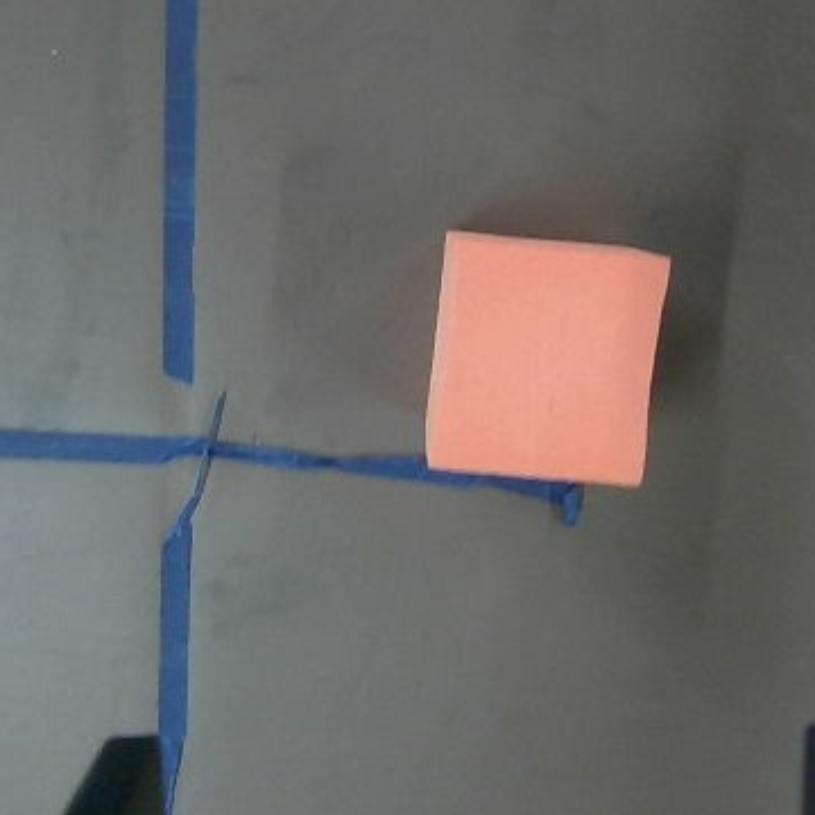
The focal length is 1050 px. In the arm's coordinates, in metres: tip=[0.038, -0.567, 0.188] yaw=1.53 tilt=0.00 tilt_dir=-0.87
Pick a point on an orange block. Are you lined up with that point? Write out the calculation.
Orange block: at (546, 333)
Spot straight below the gripper: (440, 490)
Error right in the picture ≈ 0.028 m
Error up in the picture ≈ 0.055 m
Picture right, in the arm's axes = (cos(yaw), sin(yaw)) = (cos(1.53), sin(1.53)) = (0.041, 0.999)
Picture up, in the arm's axes = (-sin(yaw), cos(yaw)) = (-0.999, 0.041)
Move = error right × picture right + error up × picture up = 0.028 × (0.041, 0.999) + 0.055 × (-0.999, 0.041) = (-0.054, 0.030) m
Goal = tip + move = (0.038, -0.567) + (-0.054, 0.030) = (-0.016, -0.537) m
Length of the move = √((-0.054)² + 0.030²) = 0.062 m
Lined up (within 0.02 m)? 0.062 ≥ 0.02, so no
